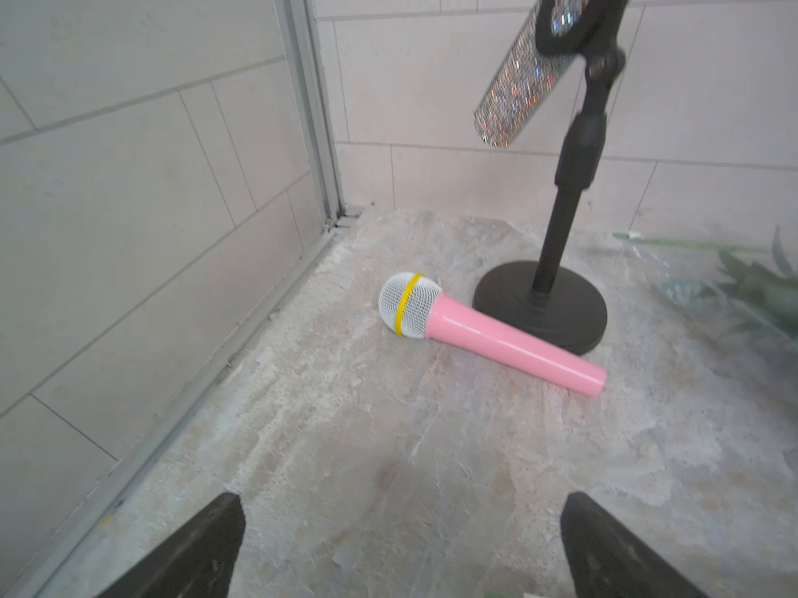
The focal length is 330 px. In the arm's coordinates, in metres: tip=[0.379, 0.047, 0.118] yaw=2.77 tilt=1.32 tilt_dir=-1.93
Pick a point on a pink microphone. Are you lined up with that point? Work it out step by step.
Pink microphone: at (499, 342)
Spot straight below the gripper: (415, 594)
Error right in the picture ≈ 0.067 m
Error up in the picture ≈ 0.134 m
Picture right, in the arm's axes = (cos(yaw), sin(yaw)) = (cos(2.77), sin(2.77)) = (-0.932, 0.363)
Picture up, in the arm's axes = (-sin(yaw), cos(yaw)) = (-0.363, -0.932)
Move = error right · picture right + error up · picture up = 0.067 · (-0.932, 0.363) + 0.134 · (-0.363, -0.932) = (-0.111, -0.101) m
Target = tip + move = (0.379, 0.047) + (-0.111, -0.101) = (0.268, -0.054) m
Length of the move = √((-0.111)² + (-0.101)²) = 0.150 m
Lined up (within 0.02 m)? 0.150 ≥ 0.02, so no
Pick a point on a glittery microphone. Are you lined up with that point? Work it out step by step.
Glittery microphone: at (525, 87)
Spot straight below the gripper: (415, 594)
Error right in the picture ≈ 0.086 m
Error up in the picture ≈ 0.226 m
Picture right, in the arm's axes = (cos(yaw), sin(yaw)) = (cos(2.77), sin(2.77)) = (-0.932, 0.363)
Picture up, in the arm's axes = (-sin(yaw), cos(yaw)) = (-0.363, -0.932)
Move = error right · picture right + error up · picture up = 0.086 · (-0.932, 0.363) + 0.226 · (-0.363, -0.932) = (-0.162, -0.179) m
Target = tip + move = (0.379, 0.047) + (-0.162, -0.179) = (0.217, -0.132) m
Length of the move = √((-0.162)² + (-0.179)²) = 0.241 m
Lined up (within 0.02 m)? 0.241 ≥ 0.02, so no
